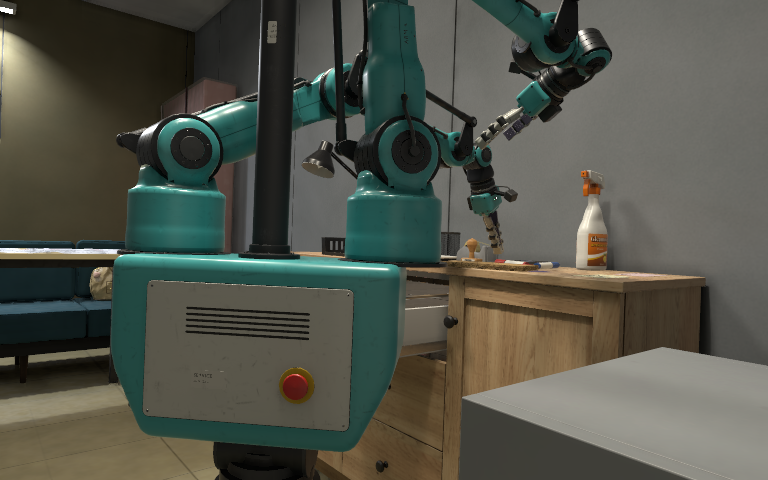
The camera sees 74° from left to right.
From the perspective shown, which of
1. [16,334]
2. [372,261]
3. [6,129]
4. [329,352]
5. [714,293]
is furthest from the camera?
[6,129]

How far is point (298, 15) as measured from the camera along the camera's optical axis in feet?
9.438

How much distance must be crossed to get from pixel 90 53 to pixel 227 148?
3.731m

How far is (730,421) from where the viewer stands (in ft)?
1.518

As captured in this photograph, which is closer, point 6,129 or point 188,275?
point 188,275

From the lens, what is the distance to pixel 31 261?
87.01 inches

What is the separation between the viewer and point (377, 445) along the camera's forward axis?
5.100 ft

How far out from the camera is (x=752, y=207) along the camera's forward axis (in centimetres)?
117.2

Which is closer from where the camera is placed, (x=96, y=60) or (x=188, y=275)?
(x=188, y=275)

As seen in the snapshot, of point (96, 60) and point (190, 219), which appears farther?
point (96, 60)

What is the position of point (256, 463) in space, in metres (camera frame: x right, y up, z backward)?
(-0.185, -0.324, -0.732)

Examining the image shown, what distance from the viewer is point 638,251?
53.95 inches

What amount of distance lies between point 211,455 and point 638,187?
1781 mm

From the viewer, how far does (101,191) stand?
384.7 centimetres

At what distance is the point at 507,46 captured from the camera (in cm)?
172.9

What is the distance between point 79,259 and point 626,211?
7.465 ft

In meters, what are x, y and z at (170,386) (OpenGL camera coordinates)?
(-0.288, -0.197, -0.681)

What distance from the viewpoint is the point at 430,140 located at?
0.752m

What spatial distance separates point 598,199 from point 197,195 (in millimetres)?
1063

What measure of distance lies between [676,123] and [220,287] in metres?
1.215

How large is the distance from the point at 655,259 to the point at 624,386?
89.7 centimetres

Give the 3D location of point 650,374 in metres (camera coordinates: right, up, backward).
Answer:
(0.329, -0.166, -0.625)

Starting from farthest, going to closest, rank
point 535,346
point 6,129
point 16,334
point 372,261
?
point 6,129, point 16,334, point 535,346, point 372,261
